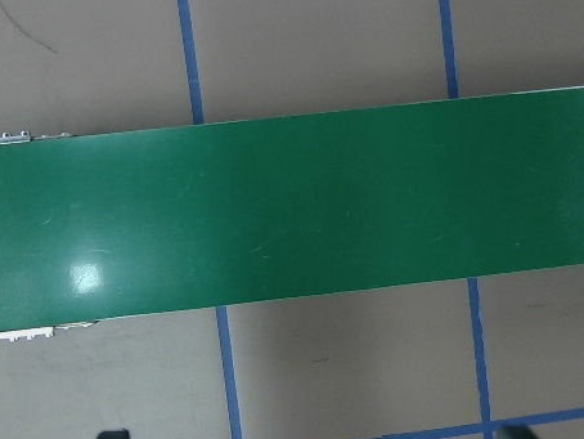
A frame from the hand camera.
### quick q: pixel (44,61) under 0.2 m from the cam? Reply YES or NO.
NO

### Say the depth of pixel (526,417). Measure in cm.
58.5 cm

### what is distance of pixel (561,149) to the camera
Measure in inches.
19.7 in

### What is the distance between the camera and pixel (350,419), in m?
0.569 m

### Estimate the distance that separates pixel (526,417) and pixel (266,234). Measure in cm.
32.3 cm

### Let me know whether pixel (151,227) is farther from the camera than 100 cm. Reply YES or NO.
NO

